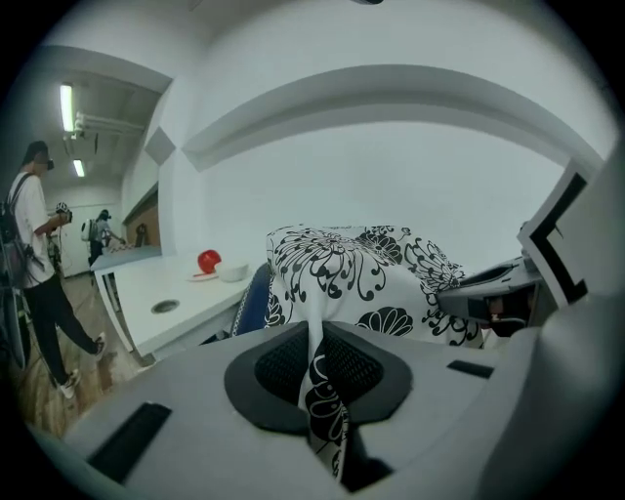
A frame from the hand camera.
So how far away from us is the cushion at column 353, row 279 in this picture?
a. 122 millimeters b. 199 millimeters c. 326 millimeters
Answer:
a
So how far away from us is the red apple at column 209, row 262 in this picture?
a. 530 millimeters b. 348 millimeters c. 228 millimeters d. 807 millimeters
Answer:
a
So how far away from us is pixel column 258, row 207 in this picture?
a. 1152 millimeters b. 1963 millimeters c. 676 millimeters d. 3344 millimeters
Answer:
c
